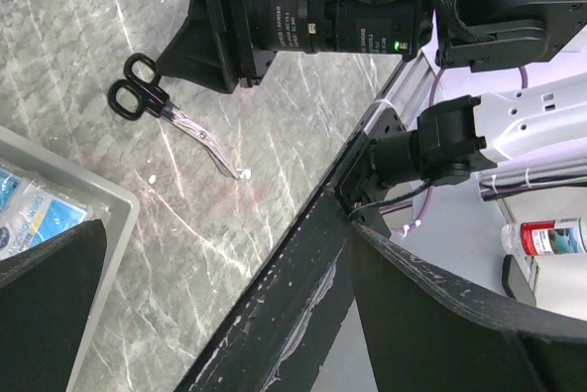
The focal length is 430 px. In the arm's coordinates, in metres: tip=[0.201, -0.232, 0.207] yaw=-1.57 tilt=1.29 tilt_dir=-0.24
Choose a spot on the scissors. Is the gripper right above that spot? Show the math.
Scissors: pixel (151, 95)
Spot straight below the gripper: (53, 273)
Offset right in the picture ≈ 0.058 m
Offset up in the picture ≈ 0.155 m
Picture right, in the arm's axes = (cos(yaw), sin(yaw)) = (cos(-1.57), sin(-1.57)) = (0.001, -1.000)
Picture up, in the arm's axes = (-sin(yaw), cos(yaw)) = (1.000, 0.001)
Move = offset right × picture right + offset up × picture up = 0.058 × (0.001, -1.000) + 0.155 × (1.000, 0.001) = (0.155, -0.058) m
Goal = tip + move = (0.201, -0.232) + (0.155, -0.058) = (0.356, -0.290) m
Distance to move = √(0.155² + (-0.058)²) = 0.165 m
Lined up (within 0.02 m)? 0.165 ≥ 0.02, so no
